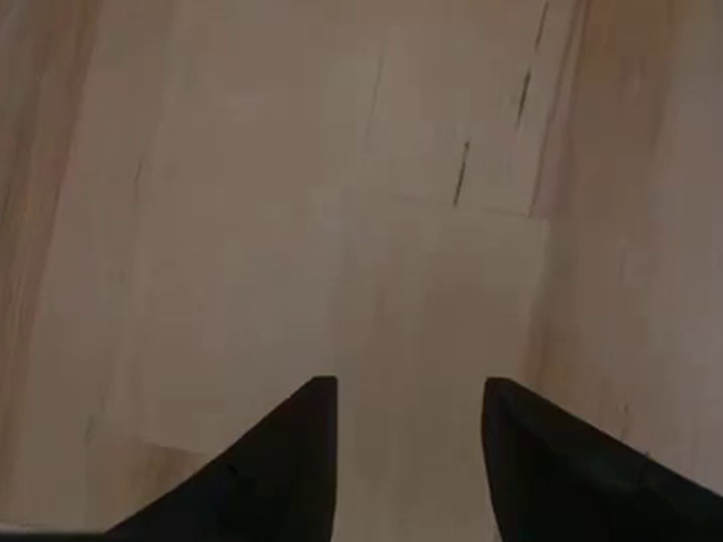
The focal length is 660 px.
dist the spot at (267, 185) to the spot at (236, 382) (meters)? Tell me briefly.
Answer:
As the crow flies, the spot at (267, 185) to the spot at (236, 382) is 0.045 metres.
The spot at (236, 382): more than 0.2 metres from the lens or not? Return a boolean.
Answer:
false
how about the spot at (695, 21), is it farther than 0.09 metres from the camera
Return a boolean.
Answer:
true
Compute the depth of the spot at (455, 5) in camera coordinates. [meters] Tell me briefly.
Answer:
The distance between the lens and the spot at (455, 5) is 0.149 metres.
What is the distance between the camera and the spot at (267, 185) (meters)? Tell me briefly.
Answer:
Measured from the camera, the spot at (267, 185) is 0.150 metres away.
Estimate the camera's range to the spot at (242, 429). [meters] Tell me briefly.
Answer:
The distance between the lens and the spot at (242, 429) is 0.147 metres.
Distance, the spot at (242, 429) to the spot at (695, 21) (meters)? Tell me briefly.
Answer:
The estimated distance from the spot at (695, 21) to the spot at (242, 429) is 0.134 metres.
